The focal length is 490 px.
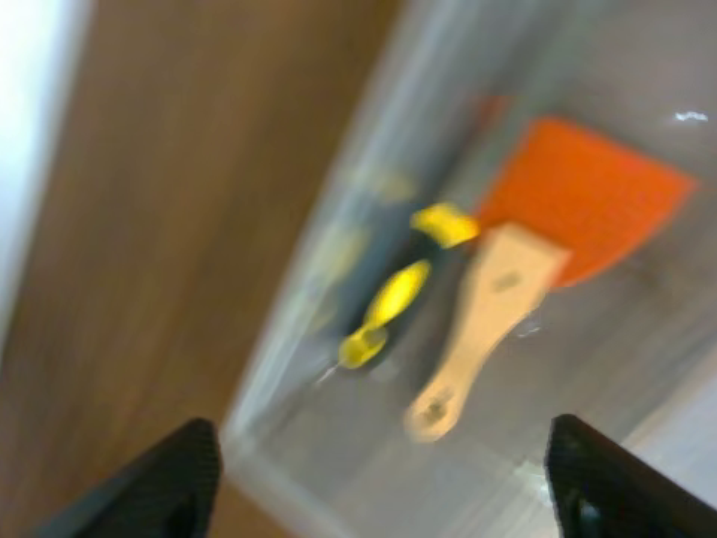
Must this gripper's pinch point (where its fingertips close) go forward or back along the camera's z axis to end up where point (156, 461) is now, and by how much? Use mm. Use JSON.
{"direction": "back", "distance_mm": 20}

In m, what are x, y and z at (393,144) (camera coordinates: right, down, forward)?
(0.020, -0.068, 0.265)

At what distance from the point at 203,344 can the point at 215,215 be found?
0.332ft

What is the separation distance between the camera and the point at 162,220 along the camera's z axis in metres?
0.355

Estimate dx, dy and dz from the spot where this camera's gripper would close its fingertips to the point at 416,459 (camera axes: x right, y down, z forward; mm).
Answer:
(33, 90, 219)

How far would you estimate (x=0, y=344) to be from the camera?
481mm

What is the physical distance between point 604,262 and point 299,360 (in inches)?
7.92

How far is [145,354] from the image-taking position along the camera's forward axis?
0.401 metres

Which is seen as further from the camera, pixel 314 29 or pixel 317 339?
pixel 317 339

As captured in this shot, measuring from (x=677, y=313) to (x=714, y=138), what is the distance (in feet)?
0.272

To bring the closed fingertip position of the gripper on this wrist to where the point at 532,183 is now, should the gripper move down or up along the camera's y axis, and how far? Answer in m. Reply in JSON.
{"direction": "up", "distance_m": 0.075}

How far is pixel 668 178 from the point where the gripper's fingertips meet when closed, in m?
0.193

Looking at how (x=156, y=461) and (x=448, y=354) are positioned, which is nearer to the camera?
(x=156, y=461)

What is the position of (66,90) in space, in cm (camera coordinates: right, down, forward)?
(-21.0, -12.9, 36.0)

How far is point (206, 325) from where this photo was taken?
363 mm

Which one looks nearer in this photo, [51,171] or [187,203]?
[187,203]

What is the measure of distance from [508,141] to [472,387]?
0.141 meters

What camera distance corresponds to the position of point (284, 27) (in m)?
0.276

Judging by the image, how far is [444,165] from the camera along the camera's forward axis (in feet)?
0.838

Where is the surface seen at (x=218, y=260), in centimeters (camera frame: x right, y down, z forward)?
(-9.6, -0.6, 34.2)

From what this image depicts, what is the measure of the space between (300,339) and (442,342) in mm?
99

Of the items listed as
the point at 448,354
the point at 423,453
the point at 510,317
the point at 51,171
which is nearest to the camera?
the point at 510,317

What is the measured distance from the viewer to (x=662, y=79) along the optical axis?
0.206 m

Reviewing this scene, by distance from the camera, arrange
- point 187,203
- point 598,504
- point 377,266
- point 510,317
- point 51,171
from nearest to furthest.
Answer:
point 598,504 → point 510,317 → point 377,266 → point 187,203 → point 51,171

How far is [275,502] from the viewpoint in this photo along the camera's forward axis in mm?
379

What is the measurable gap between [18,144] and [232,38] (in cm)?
19.0

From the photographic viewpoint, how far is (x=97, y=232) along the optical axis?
1.267 ft
